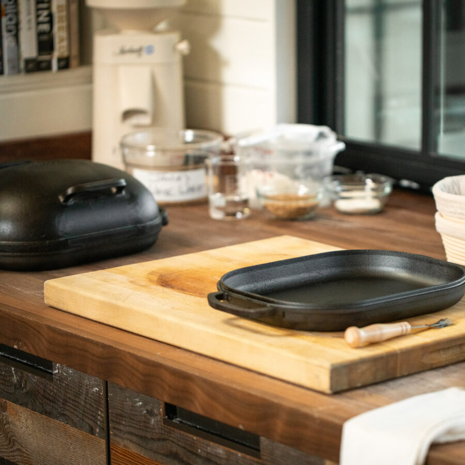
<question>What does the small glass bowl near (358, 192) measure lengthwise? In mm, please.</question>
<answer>roughly 125 millimeters</answer>
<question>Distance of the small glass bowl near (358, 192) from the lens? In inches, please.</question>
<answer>roughly 101.3 inches</answer>
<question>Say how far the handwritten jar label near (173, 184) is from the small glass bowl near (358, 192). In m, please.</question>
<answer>roughly 0.374 meters</answer>
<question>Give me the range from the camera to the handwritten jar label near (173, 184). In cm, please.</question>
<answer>roughly 266.8 centimeters</answer>
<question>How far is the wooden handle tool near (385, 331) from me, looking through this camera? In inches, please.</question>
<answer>roughly 71.0 inches</answer>
